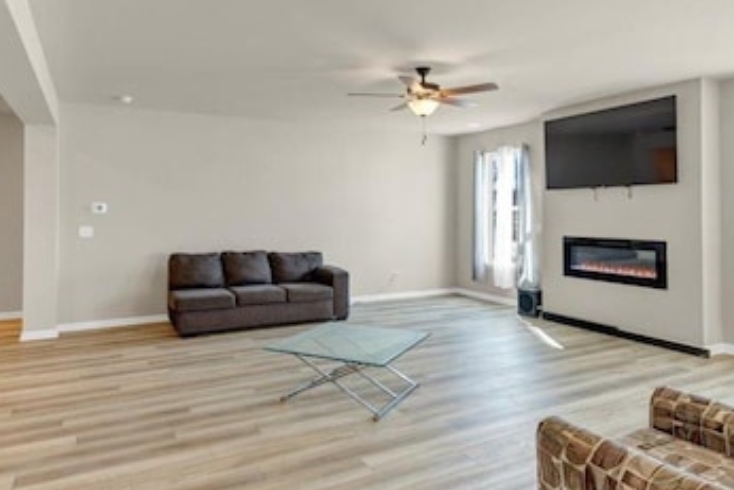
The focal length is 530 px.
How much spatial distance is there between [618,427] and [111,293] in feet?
18.0

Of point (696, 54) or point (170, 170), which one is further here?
point (170, 170)

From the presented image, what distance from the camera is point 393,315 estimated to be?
706cm

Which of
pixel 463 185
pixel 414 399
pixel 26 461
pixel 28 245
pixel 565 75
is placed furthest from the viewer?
pixel 463 185

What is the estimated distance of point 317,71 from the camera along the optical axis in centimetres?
459

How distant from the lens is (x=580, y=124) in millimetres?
6079

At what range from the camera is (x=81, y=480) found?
2807mm

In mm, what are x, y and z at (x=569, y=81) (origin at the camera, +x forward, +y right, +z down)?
(5024, 1969, -1610)

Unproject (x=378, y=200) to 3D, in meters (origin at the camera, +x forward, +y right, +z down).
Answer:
(8.09, 0.18, -0.73)

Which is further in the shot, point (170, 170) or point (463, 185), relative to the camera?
point (463, 185)

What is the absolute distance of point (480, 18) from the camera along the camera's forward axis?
3308 millimetres

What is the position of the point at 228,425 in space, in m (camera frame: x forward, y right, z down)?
(3.49, -0.88, 1.12)

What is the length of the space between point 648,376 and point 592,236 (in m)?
2.11

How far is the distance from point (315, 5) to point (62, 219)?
455 cm

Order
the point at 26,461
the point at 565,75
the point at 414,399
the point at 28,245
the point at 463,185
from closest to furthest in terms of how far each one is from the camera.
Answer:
the point at 26,461
the point at 414,399
the point at 565,75
the point at 28,245
the point at 463,185

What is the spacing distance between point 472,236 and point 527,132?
192cm

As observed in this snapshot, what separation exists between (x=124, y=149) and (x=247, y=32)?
3.44m

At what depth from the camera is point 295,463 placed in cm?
299

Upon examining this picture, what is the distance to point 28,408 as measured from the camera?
148 inches

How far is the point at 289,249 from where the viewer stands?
293 inches

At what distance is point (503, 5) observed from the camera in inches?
122

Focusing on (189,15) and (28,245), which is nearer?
(189,15)

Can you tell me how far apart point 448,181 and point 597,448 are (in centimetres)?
710
